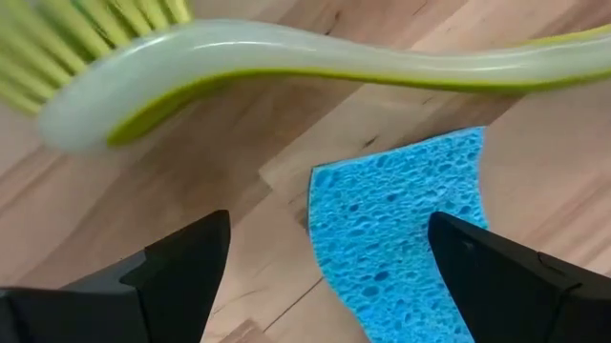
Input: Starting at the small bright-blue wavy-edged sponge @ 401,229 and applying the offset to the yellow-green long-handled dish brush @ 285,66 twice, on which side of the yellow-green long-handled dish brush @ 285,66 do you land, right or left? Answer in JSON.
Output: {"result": "left"}
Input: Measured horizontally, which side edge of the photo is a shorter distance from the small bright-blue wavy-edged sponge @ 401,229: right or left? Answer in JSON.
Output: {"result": "right"}
